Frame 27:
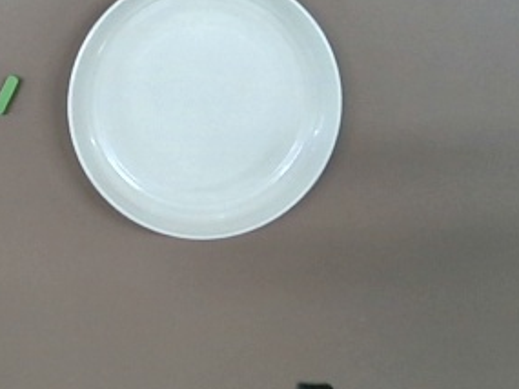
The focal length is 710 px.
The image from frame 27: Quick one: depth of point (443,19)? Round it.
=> 54 cm
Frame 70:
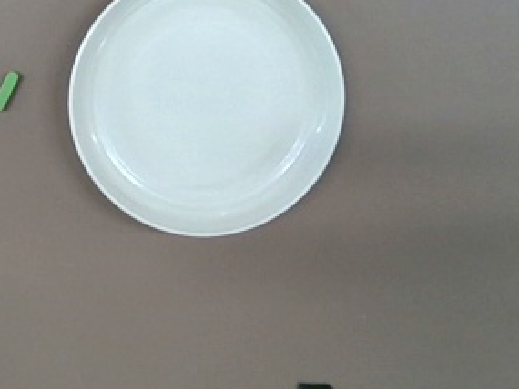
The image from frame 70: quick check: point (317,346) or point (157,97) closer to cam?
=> point (157,97)
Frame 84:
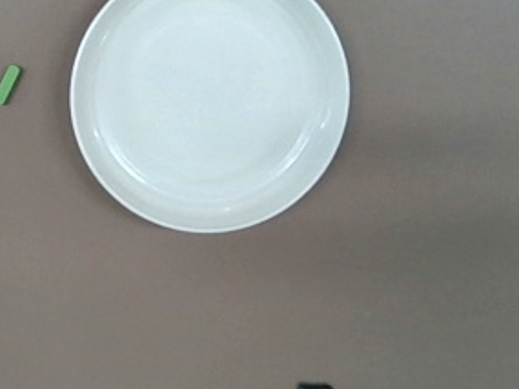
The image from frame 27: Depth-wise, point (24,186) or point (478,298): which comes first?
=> point (24,186)
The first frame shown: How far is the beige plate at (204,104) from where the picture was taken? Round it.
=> 53 cm
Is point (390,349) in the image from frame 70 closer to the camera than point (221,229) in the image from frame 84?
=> no
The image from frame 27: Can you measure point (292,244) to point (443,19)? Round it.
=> 21 cm
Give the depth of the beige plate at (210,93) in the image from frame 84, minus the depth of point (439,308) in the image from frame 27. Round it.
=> -9 cm
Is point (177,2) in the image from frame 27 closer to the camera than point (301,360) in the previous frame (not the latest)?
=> yes
